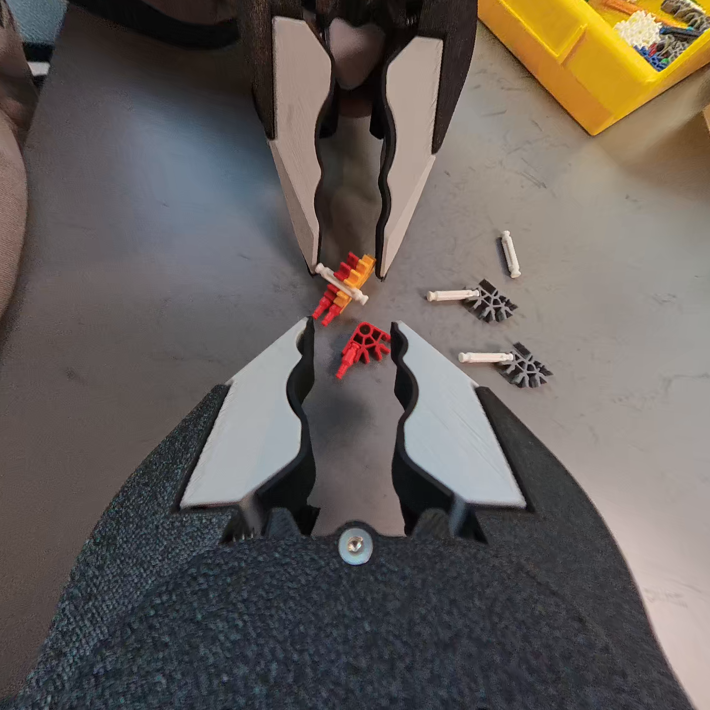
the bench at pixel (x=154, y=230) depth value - 17.2 centimeters
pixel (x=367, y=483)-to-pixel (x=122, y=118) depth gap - 3.0 centimeters
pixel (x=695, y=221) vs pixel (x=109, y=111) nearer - Pixel (x=109, y=111)
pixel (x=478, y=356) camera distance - 17.8 centimeters
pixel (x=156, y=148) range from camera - 18.5 centimeters
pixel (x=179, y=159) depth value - 18.6 centimeters
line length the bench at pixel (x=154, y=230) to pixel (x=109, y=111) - 9.0 centimeters
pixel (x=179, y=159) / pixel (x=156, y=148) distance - 1.5 centimeters
